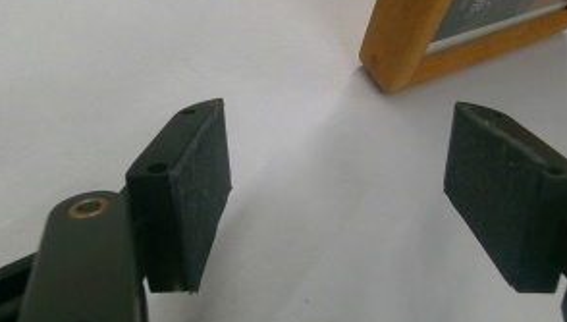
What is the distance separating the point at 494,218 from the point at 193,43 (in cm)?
12.4

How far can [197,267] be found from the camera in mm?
74

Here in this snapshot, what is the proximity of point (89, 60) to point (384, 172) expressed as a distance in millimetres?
110

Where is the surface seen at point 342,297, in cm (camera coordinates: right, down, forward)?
(1.7, 4.0, 12.2)

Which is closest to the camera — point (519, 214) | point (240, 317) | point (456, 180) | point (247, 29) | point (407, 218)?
point (519, 214)

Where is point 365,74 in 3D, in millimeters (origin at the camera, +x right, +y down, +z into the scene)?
(33, -35, 165)

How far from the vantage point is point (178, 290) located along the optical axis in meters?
0.071

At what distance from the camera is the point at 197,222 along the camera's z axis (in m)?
0.075

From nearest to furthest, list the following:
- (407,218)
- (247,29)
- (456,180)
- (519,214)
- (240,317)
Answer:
1. (519,214)
2. (456,180)
3. (240,317)
4. (407,218)
5. (247,29)

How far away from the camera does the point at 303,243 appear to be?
0.421ft

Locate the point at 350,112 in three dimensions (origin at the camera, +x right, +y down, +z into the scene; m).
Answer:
(0.025, -0.018, 0.155)

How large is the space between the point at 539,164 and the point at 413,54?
0.284 ft

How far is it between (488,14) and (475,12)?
0.010 metres

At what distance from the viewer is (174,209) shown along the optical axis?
0.067m

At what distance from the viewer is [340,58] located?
0.167m

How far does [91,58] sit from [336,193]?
0.097m

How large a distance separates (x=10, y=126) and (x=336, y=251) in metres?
0.107

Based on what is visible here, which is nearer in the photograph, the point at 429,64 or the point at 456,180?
the point at 456,180

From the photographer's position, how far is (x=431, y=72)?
0.524 feet

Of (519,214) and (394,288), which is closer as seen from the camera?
(519,214)

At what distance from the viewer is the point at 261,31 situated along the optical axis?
0.550 feet

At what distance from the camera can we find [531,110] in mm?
169

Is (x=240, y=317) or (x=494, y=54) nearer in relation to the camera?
(x=240, y=317)
